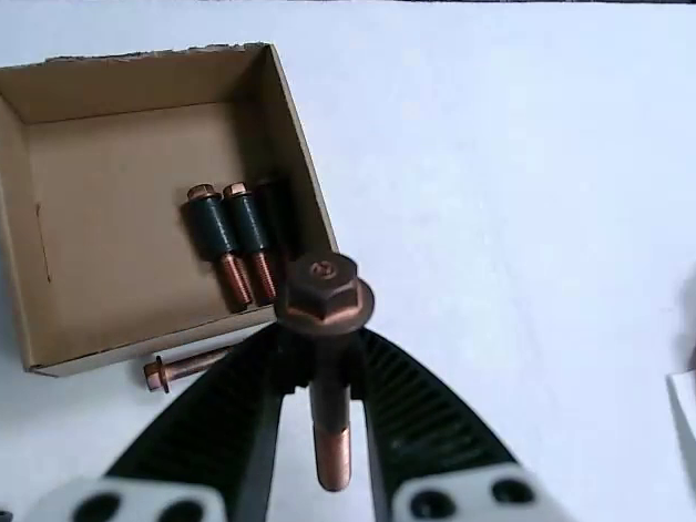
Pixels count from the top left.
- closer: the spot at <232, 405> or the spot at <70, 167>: The spot at <232, 405>
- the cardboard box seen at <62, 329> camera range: 257 mm
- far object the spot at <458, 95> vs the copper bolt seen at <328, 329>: The spot at <458, 95>
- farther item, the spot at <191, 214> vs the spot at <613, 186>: The spot at <613, 186>
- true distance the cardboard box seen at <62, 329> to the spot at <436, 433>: 232 mm
